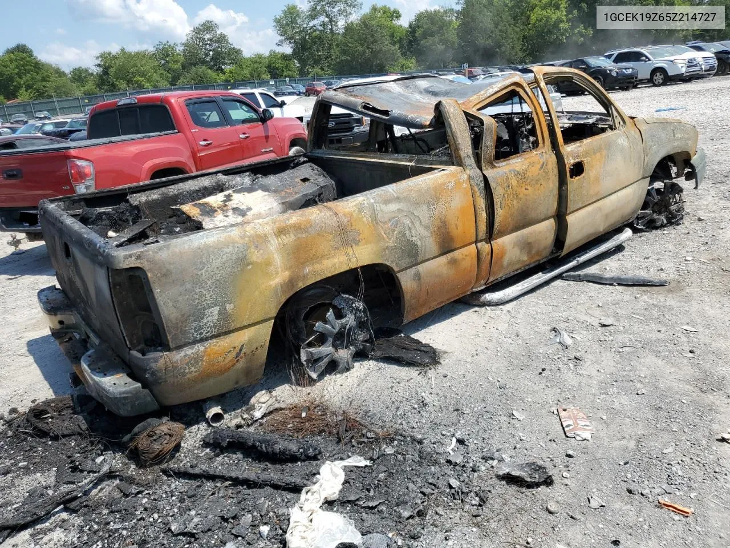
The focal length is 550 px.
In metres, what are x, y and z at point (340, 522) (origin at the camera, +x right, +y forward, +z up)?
(-0.11, 2.49, -1.12)

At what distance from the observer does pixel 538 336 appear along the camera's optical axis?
160 inches

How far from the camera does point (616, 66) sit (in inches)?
886

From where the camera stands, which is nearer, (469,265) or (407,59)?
(469,265)

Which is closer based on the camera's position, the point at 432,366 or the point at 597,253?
the point at 432,366

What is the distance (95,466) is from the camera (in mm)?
2996

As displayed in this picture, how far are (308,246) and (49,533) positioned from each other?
1.91 meters

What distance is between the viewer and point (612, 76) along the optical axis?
72.1 feet

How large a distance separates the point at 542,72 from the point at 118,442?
421 cm

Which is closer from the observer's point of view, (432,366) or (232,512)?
(232,512)

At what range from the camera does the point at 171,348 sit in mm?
2891

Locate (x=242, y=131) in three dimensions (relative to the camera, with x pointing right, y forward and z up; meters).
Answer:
(-1.79, 8.06, 2.09)

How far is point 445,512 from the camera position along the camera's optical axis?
256 centimetres

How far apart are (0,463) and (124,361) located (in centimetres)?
93

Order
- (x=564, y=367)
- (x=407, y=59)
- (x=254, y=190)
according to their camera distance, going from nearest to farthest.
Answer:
(x=564, y=367) < (x=254, y=190) < (x=407, y=59)

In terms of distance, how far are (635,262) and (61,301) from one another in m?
4.85

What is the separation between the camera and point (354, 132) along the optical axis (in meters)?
7.58

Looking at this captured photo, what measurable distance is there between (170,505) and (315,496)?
73cm

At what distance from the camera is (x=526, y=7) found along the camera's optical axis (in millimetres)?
59688

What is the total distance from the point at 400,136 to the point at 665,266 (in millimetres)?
2781

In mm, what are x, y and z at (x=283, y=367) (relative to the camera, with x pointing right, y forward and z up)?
(-571, 3877, -660)

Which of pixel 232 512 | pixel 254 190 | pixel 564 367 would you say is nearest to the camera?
pixel 232 512

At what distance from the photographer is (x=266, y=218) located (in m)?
3.16
